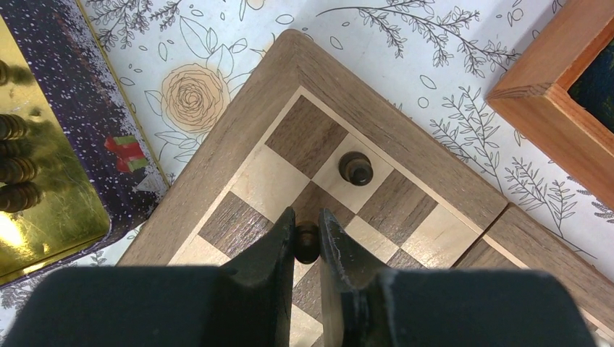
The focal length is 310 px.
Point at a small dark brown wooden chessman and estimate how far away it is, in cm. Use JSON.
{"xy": [22, 194], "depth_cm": 18.0}
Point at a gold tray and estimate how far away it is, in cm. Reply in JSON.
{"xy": [48, 231], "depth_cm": 19.1}
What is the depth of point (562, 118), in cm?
13.2
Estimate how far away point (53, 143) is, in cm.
17.8
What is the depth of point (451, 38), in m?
0.170
